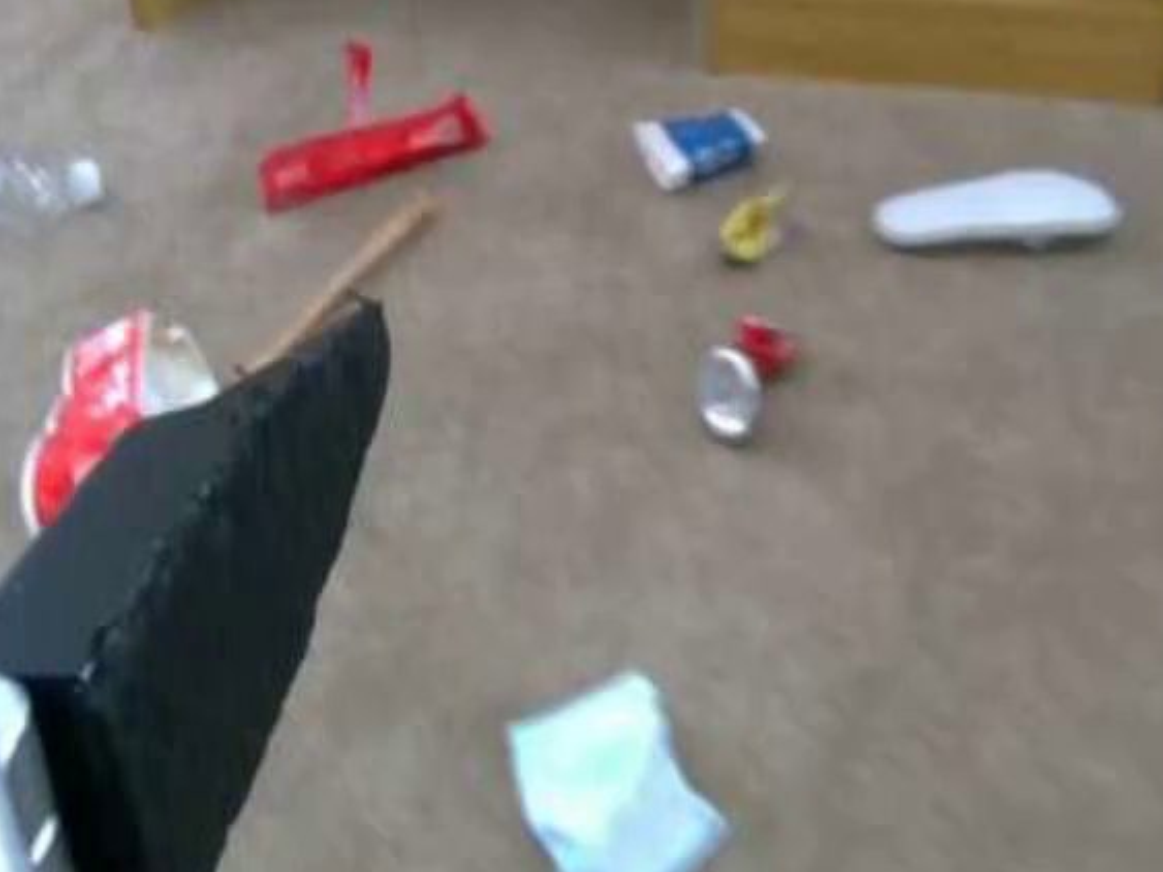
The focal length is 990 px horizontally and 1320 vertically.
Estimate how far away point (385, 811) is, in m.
0.543
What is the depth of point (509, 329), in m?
0.843
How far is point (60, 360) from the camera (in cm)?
77.8
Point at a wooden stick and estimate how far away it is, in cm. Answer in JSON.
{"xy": [420, 213], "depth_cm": 93.6}
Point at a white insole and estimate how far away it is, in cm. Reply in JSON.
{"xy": [1031, 207], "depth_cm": 96.3}
